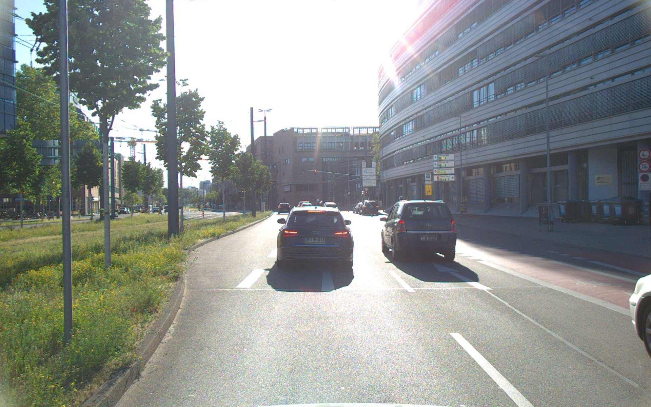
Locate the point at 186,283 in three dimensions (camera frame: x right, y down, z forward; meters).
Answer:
(-2.65, 1.45, 10.05)

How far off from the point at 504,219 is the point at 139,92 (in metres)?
32.7

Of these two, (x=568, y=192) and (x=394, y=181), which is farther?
(x=394, y=181)

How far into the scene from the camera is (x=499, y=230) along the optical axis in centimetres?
3013

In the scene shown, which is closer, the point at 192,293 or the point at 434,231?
the point at 192,293

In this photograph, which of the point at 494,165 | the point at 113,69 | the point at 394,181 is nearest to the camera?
the point at 113,69

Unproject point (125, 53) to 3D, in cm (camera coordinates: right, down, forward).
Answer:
(-393, -269, 1051)

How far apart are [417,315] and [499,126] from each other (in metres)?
38.0

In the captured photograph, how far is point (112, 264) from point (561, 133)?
31.1 m

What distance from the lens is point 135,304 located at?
7.59 m

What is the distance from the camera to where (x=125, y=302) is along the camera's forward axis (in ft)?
24.2

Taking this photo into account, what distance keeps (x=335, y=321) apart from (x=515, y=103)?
36.7 metres

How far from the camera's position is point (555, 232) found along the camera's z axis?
2654cm

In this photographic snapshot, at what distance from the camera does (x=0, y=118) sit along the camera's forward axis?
65.3m

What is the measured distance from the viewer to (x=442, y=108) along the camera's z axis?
54.6 m

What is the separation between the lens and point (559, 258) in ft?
51.1

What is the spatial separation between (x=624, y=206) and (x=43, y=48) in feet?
92.7

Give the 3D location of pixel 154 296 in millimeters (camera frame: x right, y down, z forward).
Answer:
(-2368, 1231, 7366)

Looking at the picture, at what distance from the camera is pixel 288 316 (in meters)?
7.54

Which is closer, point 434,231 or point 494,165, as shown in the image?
point 434,231

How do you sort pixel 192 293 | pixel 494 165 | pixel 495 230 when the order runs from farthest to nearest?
pixel 494 165
pixel 495 230
pixel 192 293

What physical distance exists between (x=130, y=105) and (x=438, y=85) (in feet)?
159

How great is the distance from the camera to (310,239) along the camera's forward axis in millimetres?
12076
